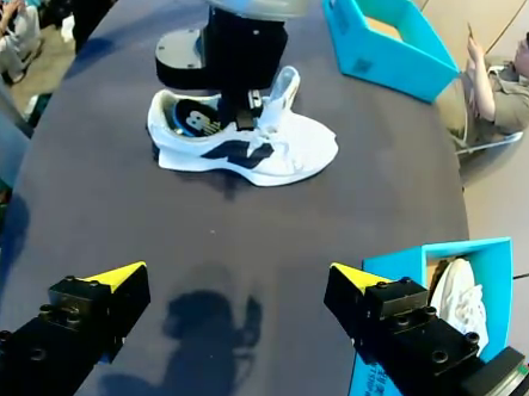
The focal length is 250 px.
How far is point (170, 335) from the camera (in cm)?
29.4
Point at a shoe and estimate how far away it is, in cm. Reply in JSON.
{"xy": [289, 146], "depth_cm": 35.1}
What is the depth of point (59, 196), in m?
0.35
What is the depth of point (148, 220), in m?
0.35
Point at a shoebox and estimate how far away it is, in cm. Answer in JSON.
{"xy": [387, 44], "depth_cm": 40.6}
